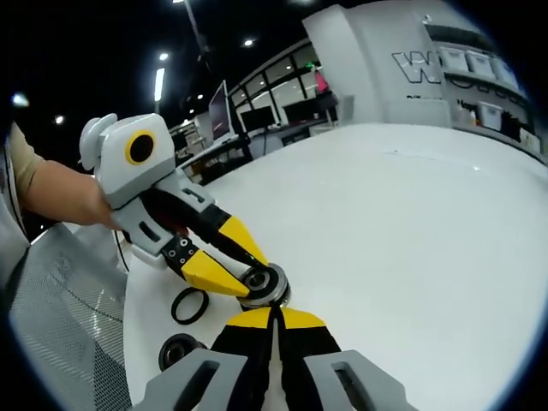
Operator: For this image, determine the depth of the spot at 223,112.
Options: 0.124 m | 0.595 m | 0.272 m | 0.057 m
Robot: 0.595 m
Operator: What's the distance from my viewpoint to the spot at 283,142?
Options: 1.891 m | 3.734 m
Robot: 1.891 m
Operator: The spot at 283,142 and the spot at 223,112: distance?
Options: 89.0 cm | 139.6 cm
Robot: 139.6 cm
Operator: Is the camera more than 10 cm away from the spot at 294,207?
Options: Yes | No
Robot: Yes
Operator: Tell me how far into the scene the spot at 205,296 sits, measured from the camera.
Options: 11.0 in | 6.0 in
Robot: 6.0 in
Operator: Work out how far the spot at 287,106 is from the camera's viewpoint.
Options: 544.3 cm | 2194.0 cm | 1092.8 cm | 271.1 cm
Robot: 271.1 cm
